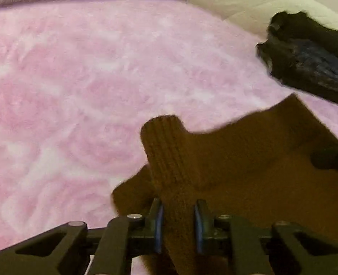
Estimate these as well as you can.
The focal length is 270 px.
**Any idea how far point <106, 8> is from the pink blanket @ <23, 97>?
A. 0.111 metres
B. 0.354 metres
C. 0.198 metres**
B

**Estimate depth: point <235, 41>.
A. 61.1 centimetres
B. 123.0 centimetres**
A

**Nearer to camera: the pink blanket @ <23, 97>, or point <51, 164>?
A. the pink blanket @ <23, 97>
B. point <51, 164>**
B

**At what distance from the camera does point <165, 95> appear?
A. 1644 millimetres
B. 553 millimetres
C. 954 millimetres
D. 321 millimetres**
D

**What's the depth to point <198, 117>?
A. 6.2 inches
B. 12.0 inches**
B

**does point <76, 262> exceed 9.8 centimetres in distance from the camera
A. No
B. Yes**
A

